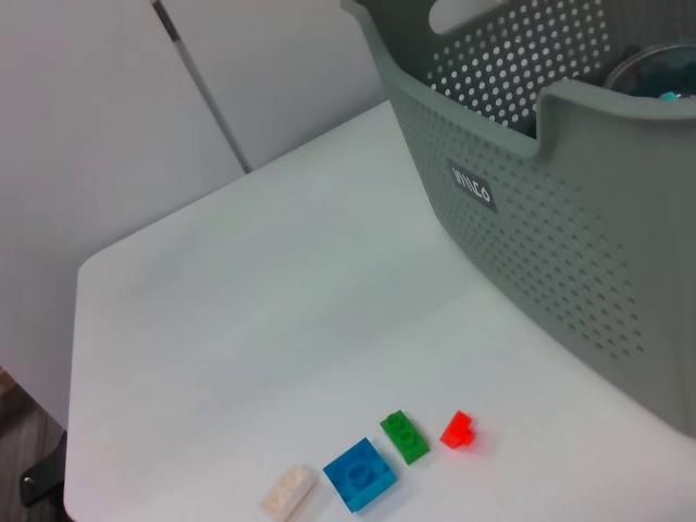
In terms of distance to the camera, which is greater: the blue block located at <360, 473> or the grey-green storage bin?
the blue block
In the real world, how wide is the green block located at <405, 436>? A rough figure will do.
16mm
The red block located at <458, 431> — depth? A rough figure will do.
369mm
Does the blue block located at <360, 473> fit in 70mm of space side to side? Answer yes or no.
yes
What's the camera's distance to the green block located at <405, 436>? A rough figure will do.
384mm
